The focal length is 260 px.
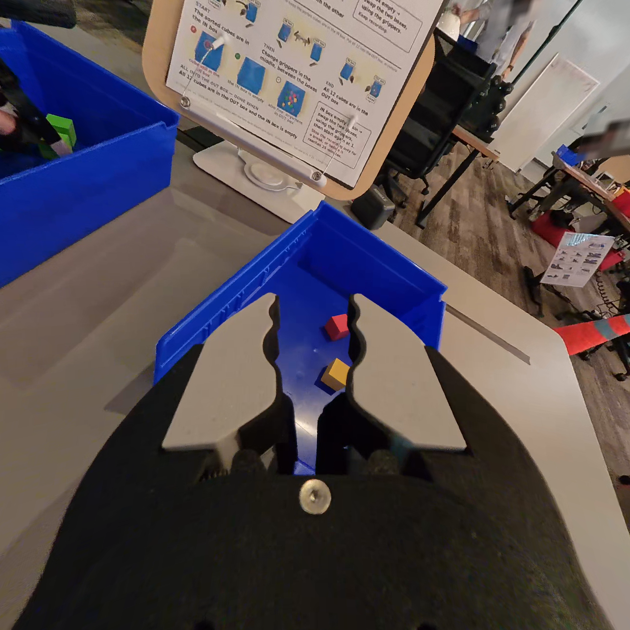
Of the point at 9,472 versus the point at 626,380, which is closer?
the point at 9,472

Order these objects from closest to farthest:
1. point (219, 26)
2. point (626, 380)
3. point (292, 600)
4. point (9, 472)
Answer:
point (292, 600) → point (9, 472) → point (219, 26) → point (626, 380)

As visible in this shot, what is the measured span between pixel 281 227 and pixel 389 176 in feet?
6.928

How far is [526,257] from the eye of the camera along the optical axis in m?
2.940

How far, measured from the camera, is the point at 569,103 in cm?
434.5

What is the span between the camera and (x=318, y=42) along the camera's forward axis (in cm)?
33.6

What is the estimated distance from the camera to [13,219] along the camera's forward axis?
0.221m

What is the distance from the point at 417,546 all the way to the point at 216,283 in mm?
344

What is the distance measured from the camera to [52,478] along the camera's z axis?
0.197 metres

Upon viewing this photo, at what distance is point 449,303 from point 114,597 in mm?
586

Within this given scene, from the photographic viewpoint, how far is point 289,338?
34.2 centimetres

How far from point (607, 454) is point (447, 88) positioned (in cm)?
240.7

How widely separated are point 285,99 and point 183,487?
0.443 meters

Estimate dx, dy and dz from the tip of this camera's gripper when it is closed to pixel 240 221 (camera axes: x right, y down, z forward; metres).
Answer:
(-0.121, -0.142, 0.281)

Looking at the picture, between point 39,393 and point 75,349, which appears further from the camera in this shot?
point 75,349

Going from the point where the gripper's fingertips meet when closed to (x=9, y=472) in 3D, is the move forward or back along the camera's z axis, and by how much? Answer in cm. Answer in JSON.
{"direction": "forward", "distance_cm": 4.5}

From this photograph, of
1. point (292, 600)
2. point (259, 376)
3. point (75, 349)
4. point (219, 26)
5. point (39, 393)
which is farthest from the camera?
point (219, 26)

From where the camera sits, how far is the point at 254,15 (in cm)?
32.6

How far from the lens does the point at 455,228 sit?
262.8cm

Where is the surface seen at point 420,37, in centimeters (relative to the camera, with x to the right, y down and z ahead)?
(13.5, -35.4, 33.6)

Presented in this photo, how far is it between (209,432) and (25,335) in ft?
0.952

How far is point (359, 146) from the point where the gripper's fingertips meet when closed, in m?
0.332

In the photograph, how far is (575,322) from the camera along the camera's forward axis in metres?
2.470

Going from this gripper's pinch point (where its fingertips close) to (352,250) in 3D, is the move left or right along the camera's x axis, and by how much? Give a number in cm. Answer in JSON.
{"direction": "right", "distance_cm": 5.5}

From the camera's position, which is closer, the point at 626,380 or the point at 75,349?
the point at 75,349

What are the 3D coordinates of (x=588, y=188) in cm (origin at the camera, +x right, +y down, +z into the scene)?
(303.2, -139.9, 293.1)

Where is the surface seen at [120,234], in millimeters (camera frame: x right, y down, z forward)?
(-242, -100, 329)
